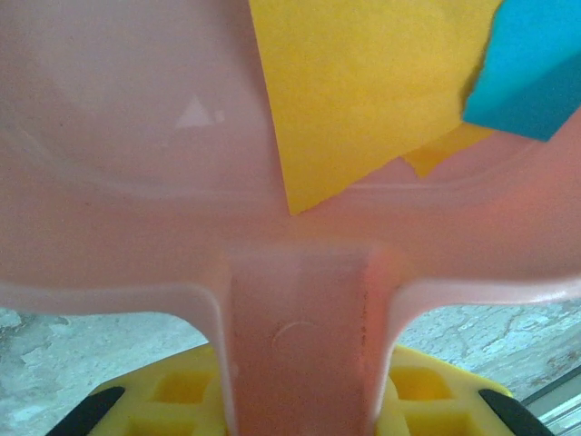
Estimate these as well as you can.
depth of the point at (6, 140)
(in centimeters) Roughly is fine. 7
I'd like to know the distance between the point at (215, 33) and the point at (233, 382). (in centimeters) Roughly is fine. 7
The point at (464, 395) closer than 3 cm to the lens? No
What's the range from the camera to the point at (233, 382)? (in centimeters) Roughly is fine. 6
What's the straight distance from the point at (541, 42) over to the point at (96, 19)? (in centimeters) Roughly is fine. 8
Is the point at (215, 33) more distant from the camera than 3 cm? Yes
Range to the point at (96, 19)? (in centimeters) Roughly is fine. 7
